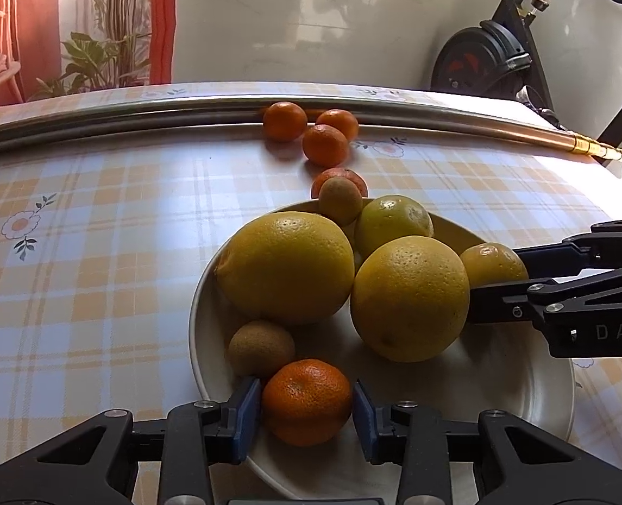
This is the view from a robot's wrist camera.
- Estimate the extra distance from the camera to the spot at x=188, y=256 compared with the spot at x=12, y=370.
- 7.8 cm
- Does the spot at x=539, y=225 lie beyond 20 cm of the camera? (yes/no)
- Yes
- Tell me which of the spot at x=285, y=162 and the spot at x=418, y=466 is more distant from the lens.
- The spot at x=285, y=162
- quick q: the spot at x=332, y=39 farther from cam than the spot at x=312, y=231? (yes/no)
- Yes
